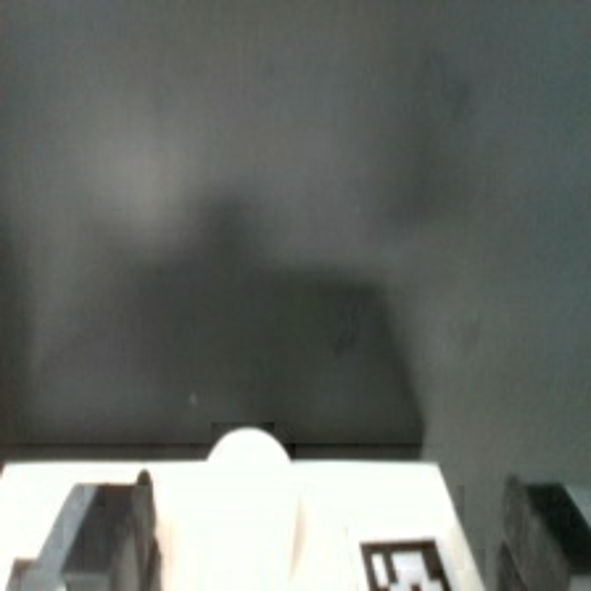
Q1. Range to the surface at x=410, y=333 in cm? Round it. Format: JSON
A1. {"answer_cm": 11}

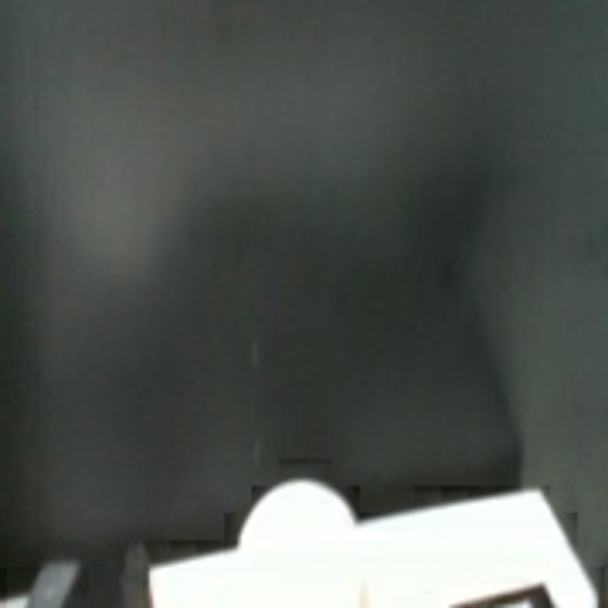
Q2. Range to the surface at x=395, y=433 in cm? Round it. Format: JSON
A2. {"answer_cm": 11}

